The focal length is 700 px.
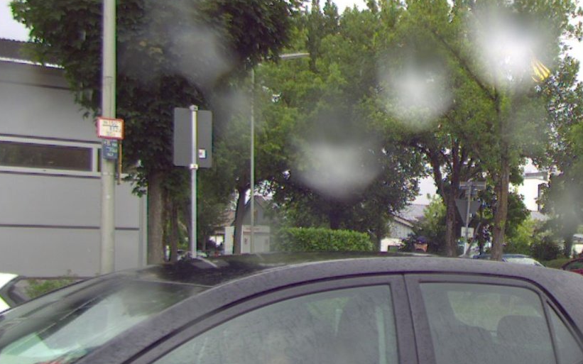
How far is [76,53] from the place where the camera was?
915 centimetres

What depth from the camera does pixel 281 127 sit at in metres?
31.6

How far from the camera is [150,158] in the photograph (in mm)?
9930

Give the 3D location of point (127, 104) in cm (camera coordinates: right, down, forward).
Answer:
(-203, -92, 950)

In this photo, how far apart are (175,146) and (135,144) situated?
1743 mm

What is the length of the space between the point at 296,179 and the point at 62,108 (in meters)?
33.0

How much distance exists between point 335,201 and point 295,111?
51.9ft

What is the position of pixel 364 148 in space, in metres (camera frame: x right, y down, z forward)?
(3.58, -1.54, 33.62)

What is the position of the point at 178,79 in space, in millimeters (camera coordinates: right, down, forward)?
(-1344, -1195, 9157)

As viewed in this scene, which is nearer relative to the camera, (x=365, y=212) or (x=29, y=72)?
(x=29, y=72)

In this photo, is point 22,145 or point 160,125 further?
point 22,145

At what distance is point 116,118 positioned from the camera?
30.7ft

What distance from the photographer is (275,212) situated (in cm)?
6948

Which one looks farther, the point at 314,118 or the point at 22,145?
the point at 314,118

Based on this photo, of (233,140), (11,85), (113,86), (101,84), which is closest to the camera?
(101,84)

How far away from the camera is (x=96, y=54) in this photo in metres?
7.67

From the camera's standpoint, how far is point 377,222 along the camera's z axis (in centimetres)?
5499

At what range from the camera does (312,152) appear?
31868 mm

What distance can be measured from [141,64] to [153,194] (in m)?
1.74

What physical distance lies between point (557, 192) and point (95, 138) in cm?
3125

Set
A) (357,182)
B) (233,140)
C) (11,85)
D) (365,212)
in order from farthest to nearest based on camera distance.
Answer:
(365,212), (357,182), (233,140), (11,85)

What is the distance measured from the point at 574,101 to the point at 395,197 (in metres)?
15.7

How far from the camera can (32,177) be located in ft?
49.2
